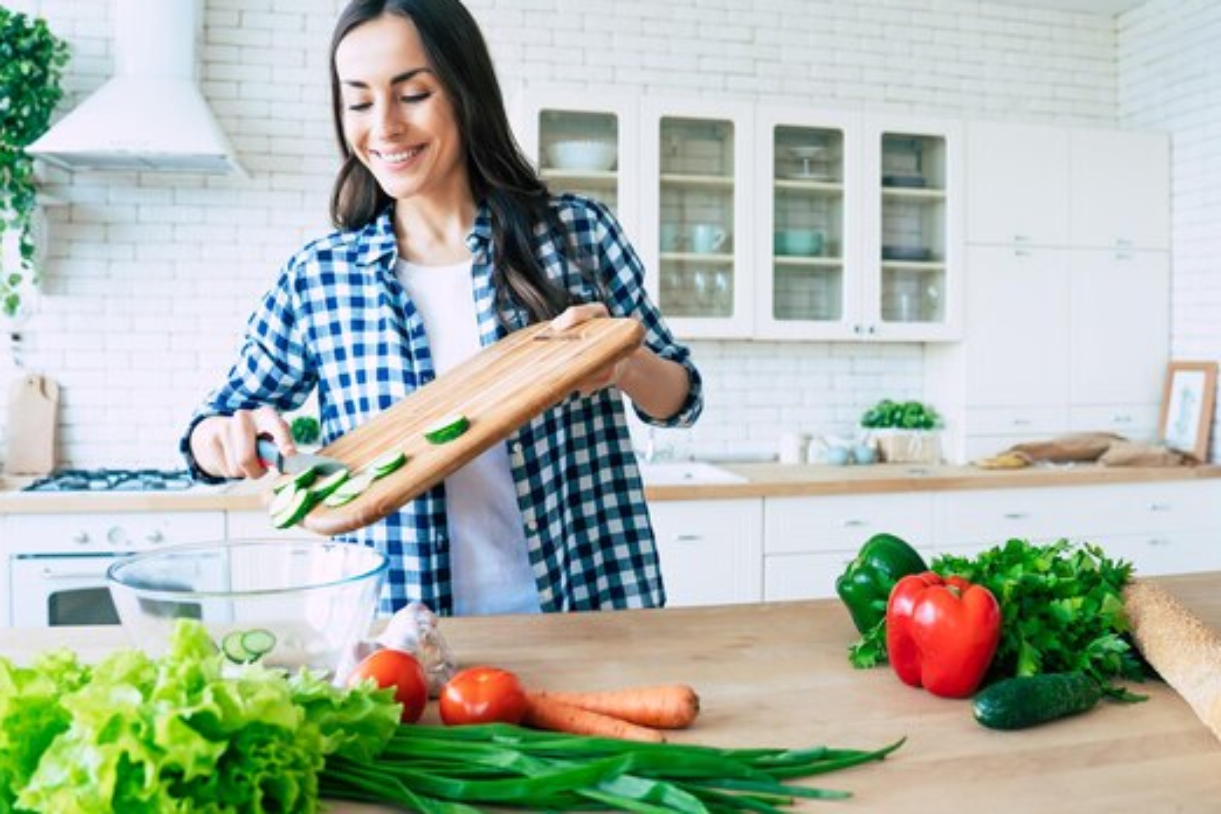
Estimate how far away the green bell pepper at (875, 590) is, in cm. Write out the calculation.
Edges: (907, 542), (851, 663)
Actual span ≈ 18.7 cm
Apparent span = √((907 − 851)² + (663 − 542)²) = 133 px
Focal length ≈ 1080 px
Distance from the camera = focal length × actual span ÷ apparent span = 1080 × 18.7 ÷ 133 = 151.8 cm
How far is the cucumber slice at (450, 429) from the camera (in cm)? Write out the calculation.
Edges: (426, 440), (469, 419)
Actual span ≈ 5.8 cm
Apparent span = √((469 − 426)² + (440 − 419)²) = 48 px
Distance from the camera = focal length × actual span ÷ apparent span = 1080 × 5.8 ÷ 48 = 130.5 cm
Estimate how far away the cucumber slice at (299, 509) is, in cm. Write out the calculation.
Edges: (313, 491), (278, 529)
Actual span ≈ 6.1 cm
Apparent span = √((313 − 278)² + (529 − 491)²) = 52 px
Distance from the camera = focal length × actual span ÷ apparent span = 1080 × 6.1 ÷ 52 = 126.7 cm
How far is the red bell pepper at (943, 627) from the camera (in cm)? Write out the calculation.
Edges: (944, 576), (944, 698)
Actual span ≈ 14.7 cm
Apparent span = 698 − 576 = 122 px
Distance from the camera = focal length × actual span ÷ apparent span = 1080 × 14.7 ÷ 122 = 130.1 cm
